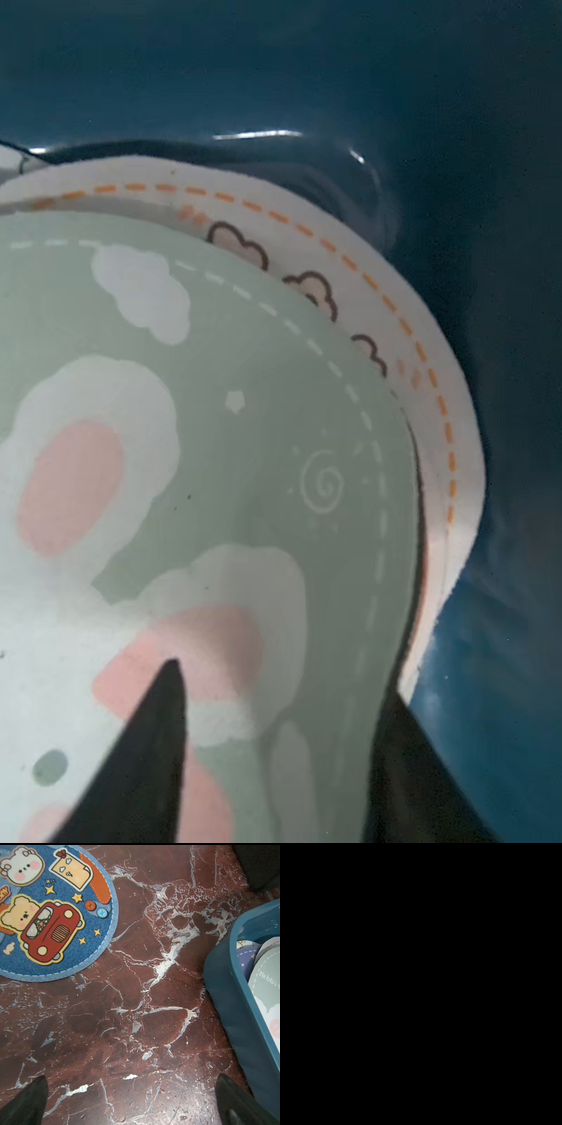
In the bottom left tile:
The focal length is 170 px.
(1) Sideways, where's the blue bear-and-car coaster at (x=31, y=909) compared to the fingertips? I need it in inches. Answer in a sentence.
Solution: It comes to 4.5 in to the left.
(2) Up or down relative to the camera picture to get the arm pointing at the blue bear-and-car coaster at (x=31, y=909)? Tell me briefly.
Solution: Up, toward the blue bear-and-car coaster at (x=31, y=909).
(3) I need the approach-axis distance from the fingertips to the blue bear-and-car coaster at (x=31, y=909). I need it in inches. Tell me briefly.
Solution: Looks like 5.8 in.
